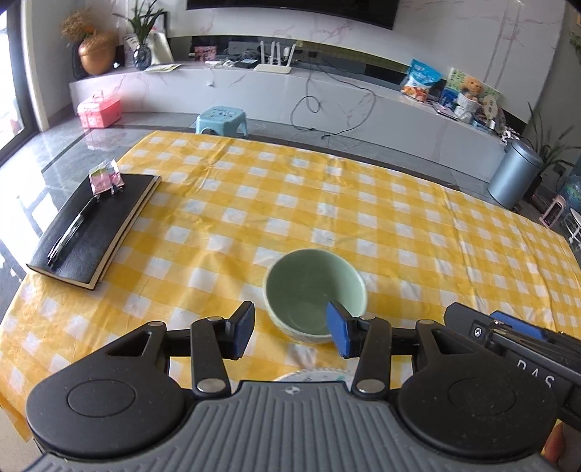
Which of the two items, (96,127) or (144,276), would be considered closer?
(144,276)

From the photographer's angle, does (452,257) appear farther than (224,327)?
Yes

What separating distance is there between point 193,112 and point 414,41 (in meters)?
1.37

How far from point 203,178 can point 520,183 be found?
1651 mm

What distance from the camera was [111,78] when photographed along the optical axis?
4.109 feet

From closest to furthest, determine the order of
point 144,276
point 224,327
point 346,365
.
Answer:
point 224,327, point 346,365, point 144,276

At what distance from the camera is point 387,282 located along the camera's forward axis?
1.047 feet

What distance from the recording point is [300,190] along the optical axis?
41.6 centimetres

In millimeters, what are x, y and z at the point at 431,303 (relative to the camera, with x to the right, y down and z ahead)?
(177, 77, 305)

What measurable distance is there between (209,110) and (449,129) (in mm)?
1286

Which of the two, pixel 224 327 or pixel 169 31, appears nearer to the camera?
pixel 224 327

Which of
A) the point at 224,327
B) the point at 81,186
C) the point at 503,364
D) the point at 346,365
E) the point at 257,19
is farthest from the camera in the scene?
the point at 257,19

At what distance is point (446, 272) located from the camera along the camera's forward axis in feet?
1.12

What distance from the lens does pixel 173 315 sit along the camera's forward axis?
0.25 meters

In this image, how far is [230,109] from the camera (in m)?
1.19

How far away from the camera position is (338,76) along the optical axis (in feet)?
4.28

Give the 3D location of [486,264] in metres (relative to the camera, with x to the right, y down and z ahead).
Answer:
(0.321, 0.036, 0.363)

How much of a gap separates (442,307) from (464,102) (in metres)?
1.52

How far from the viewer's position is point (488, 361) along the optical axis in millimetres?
59

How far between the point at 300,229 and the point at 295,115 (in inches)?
47.78

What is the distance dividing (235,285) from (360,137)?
1352mm

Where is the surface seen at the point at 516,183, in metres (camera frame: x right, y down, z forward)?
(1.302, -0.342, 1.140)

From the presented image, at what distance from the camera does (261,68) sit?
124.5cm
